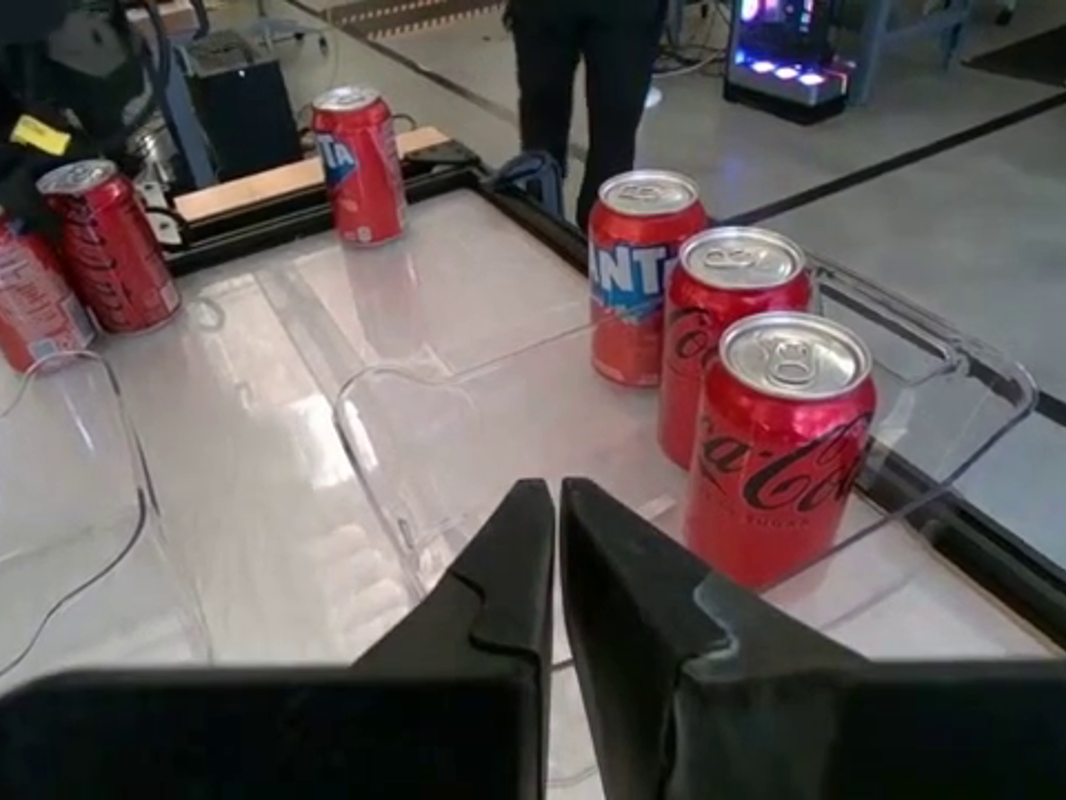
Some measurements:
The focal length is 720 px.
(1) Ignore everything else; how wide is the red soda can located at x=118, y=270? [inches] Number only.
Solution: 2.6
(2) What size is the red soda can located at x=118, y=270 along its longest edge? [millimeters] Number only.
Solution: 134
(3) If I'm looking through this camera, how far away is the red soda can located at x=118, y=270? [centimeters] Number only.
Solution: 55.1
